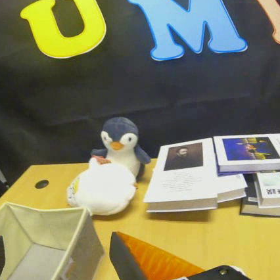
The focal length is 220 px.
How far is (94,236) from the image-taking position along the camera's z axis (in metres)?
0.341

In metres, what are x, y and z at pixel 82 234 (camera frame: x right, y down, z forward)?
(-0.075, 0.160, 0.284)

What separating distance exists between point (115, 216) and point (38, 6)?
882mm

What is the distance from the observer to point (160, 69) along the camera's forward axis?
709 millimetres

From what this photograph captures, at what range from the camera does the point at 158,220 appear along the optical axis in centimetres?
47.7

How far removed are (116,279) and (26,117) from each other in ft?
2.637

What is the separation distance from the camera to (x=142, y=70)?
28.29 inches

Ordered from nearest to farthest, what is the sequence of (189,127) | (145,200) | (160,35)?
(145,200) → (160,35) → (189,127)

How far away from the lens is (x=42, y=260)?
14.49 inches

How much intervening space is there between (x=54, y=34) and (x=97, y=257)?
0.820m

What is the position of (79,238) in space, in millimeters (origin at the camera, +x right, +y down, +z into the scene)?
(-76, 162, 272)

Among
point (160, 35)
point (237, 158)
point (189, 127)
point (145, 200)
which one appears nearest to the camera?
point (145, 200)

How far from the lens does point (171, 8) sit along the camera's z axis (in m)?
0.604

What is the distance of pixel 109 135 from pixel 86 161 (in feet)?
1.235

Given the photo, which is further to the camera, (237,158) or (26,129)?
(26,129)

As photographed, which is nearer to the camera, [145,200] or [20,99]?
[145,200]

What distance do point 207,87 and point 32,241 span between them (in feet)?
2.423

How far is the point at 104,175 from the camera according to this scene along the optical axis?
0.509 metres

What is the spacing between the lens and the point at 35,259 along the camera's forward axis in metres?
0.370

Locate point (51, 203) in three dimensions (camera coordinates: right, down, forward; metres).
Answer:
(-0.259, 0.227, 0.589)

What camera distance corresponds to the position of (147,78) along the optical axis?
0.730 meters

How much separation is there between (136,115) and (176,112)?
146mm

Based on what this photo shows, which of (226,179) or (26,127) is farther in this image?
(26,127)
